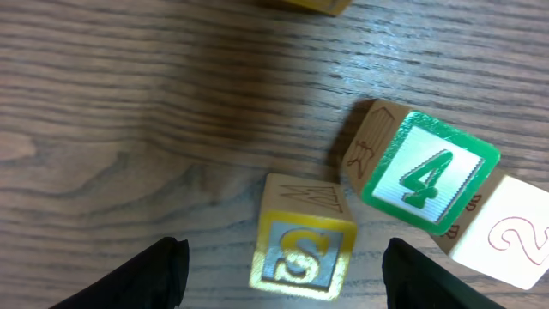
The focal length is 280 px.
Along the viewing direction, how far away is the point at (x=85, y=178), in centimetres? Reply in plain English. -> The depth is 11.8 centimetres.
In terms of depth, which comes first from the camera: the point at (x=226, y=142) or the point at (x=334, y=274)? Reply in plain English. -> The nearer one is the point at (x=334, y=274).
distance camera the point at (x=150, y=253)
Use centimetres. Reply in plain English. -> 7.9 centimetres, roughly.
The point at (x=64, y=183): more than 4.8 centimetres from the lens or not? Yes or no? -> yes
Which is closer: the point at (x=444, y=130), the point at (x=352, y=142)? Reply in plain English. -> Closer: the point at (x=444, y=130)
